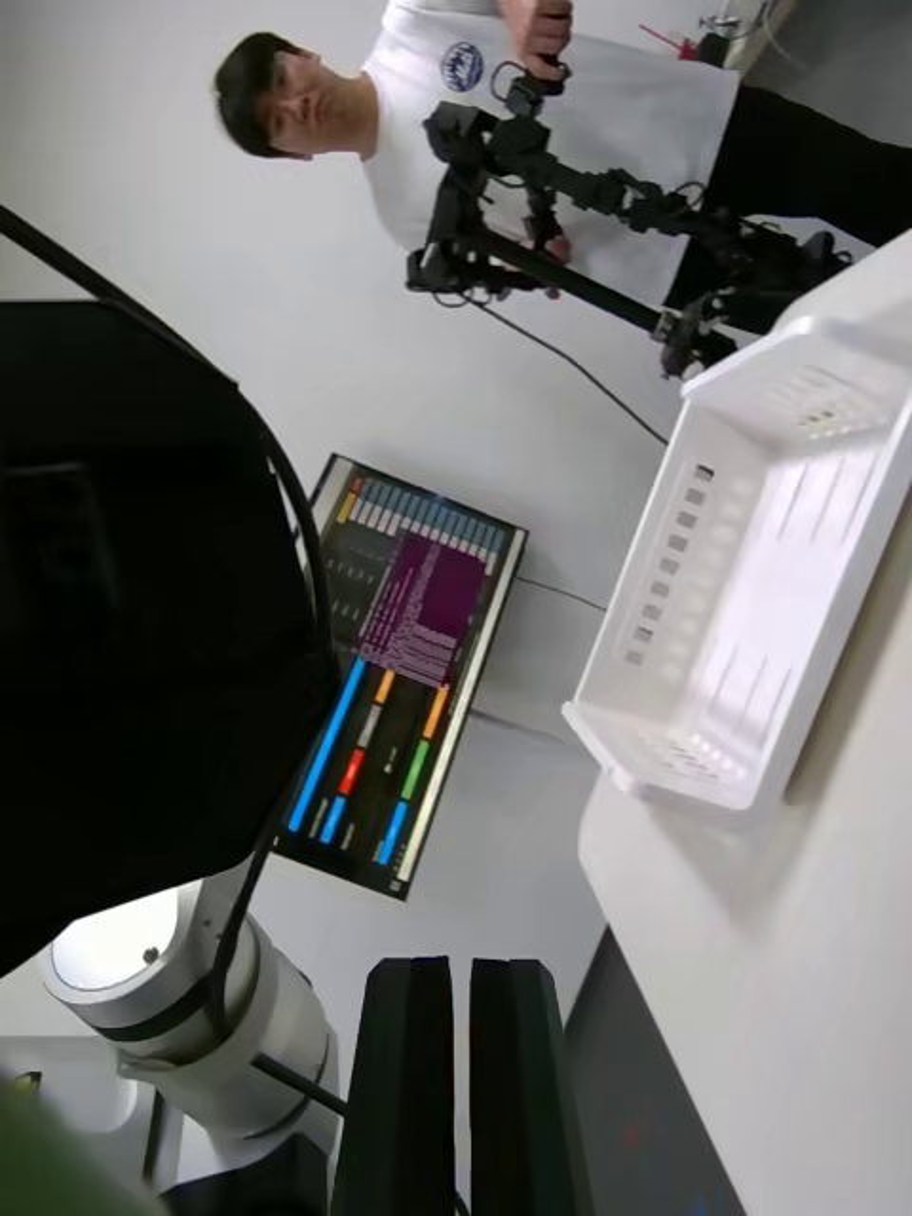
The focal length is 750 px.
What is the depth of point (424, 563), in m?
2.15
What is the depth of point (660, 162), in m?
1.20
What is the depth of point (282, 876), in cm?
229.4
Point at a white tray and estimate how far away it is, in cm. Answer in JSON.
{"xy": [774, 500], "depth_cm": 71.2}
